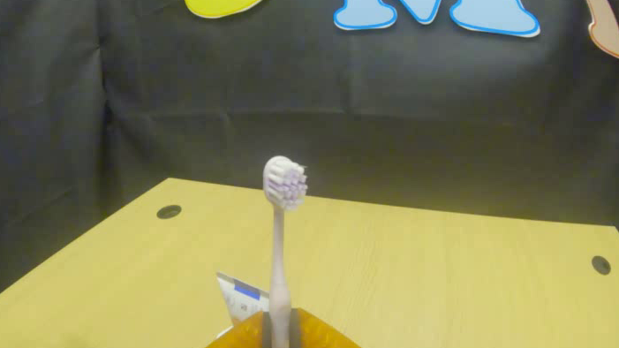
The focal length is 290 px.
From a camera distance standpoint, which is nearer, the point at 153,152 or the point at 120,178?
the point at 153,152

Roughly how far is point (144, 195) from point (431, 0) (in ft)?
2.395

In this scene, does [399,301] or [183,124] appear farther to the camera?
[183,124]

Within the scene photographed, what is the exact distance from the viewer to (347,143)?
52.3 centimetres

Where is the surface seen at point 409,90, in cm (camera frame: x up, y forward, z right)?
(15.6, 43.1, 16.6)

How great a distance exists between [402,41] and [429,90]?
10.1cm

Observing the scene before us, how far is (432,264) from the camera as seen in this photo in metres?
0.345

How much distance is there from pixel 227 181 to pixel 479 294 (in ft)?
1.988

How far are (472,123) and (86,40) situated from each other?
1105 mm

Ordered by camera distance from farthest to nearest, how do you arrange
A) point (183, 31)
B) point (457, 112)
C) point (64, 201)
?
point (64, 201), point (183, 31), point (457, 112)

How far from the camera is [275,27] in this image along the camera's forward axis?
47.4 centimetres

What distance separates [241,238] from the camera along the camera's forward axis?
0.421m

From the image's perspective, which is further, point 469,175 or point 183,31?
point 183,31

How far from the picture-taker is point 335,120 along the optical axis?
0.514m

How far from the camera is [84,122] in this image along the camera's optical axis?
707mm

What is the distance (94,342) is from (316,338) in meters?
0.293

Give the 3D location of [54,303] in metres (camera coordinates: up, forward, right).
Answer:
(-0.204, 0.235, -0.357)

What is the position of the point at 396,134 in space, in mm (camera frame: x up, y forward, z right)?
(78, 475, 153)

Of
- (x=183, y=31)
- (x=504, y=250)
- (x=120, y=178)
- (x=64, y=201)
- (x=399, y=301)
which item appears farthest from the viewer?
(x=120, y=178)

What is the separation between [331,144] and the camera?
0.537 meters

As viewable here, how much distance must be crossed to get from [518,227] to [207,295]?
20.11 inches

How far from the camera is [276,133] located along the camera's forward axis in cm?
57.7

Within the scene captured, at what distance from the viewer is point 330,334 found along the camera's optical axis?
0.109 metres
